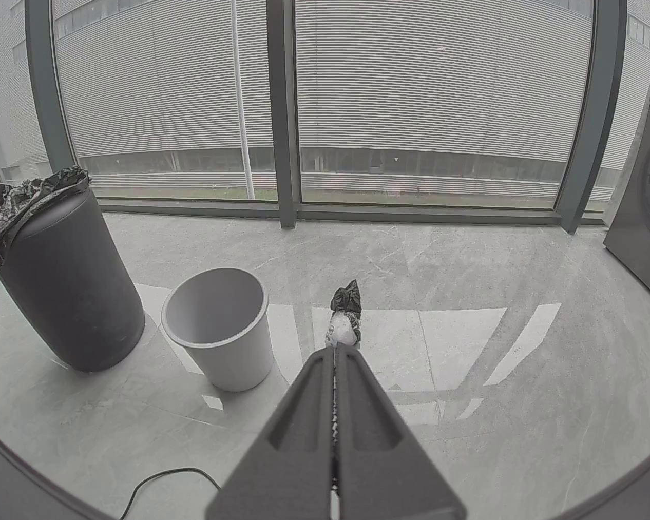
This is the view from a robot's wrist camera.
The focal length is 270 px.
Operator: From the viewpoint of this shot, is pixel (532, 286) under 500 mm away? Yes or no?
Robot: no
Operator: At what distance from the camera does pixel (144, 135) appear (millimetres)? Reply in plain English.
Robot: 1066 mm from the camera.
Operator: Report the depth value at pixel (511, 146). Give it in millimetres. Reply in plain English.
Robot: 974 mm or so.
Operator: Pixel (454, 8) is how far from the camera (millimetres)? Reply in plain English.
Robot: About 646 mm.
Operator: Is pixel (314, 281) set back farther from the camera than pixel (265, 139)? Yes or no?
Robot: no
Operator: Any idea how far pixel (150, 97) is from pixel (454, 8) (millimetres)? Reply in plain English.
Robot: About 1362 mm, straight-line.
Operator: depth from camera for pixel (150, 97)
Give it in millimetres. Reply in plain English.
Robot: About 945 mm.
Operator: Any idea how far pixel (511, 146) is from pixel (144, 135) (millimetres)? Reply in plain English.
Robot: I'd say 1770 mm.
